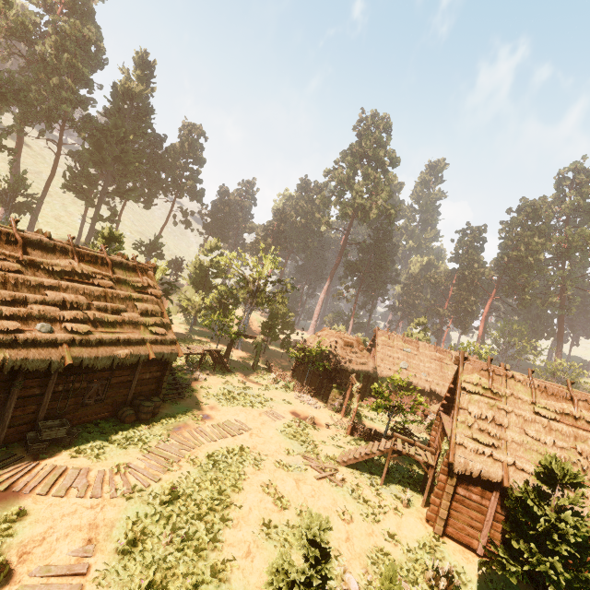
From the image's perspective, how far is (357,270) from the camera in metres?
65.3

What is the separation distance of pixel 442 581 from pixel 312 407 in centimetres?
1476

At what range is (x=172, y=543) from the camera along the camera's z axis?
9508 millimetres

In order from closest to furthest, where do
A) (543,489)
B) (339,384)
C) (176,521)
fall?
(176,521), (543,489), (339,384)

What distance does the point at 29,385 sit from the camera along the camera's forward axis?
11.3 metres

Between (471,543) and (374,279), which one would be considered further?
(374,279)

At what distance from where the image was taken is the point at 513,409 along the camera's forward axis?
14.6 metres

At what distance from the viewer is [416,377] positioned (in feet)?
107

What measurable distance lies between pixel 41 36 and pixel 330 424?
63696mm

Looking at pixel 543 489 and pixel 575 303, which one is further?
pixel 575 303

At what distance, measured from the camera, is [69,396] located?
12578 mm

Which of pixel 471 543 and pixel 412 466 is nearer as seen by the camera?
pixel 471 543

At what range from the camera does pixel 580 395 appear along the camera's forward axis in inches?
587

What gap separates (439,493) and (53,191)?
8639cm

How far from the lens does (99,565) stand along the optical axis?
8281 millimetres

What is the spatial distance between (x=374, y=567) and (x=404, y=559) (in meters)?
1.63

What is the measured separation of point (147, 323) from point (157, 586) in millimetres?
11365

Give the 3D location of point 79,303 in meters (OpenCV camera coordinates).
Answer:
(-9.83, 0.40, 13.48)

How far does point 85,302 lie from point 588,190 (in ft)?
300

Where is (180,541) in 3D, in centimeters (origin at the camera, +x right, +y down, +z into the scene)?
(-370, 795, 952)

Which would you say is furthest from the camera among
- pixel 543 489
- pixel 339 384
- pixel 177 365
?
pixel 339 384

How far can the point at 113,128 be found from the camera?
43.3 m

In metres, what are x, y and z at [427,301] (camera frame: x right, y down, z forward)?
(32.43, 1.69, 72.31)
